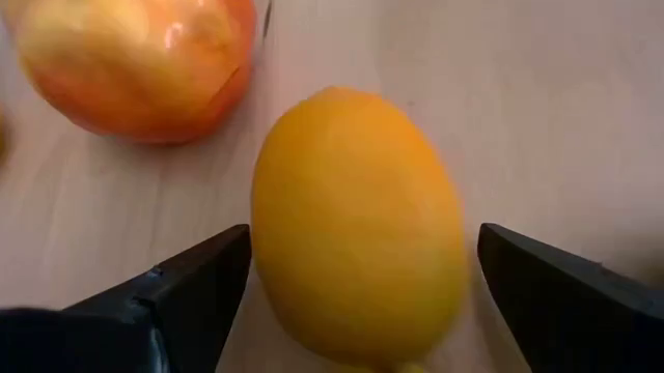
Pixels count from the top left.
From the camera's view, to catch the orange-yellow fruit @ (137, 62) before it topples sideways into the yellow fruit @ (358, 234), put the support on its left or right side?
Right.
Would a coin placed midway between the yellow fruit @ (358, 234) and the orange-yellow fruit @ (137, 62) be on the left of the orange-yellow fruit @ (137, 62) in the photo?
No.
